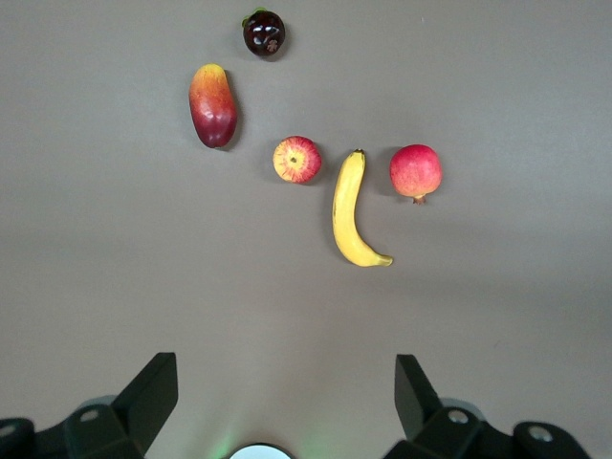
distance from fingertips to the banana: 43 cm
